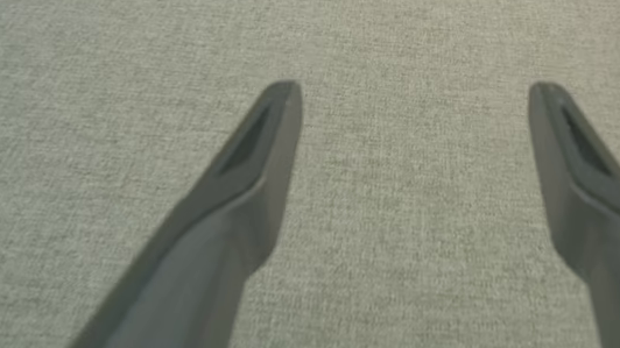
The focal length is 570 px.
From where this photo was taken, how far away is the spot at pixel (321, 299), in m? 0.172 m
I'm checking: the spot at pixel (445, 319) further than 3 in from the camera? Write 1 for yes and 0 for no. 1
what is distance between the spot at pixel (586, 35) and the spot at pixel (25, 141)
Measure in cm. 22.8 cm
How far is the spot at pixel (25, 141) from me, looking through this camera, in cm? 20.6 cm
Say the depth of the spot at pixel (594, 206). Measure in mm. 74 mm
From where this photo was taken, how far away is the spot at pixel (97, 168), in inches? 7.8 in
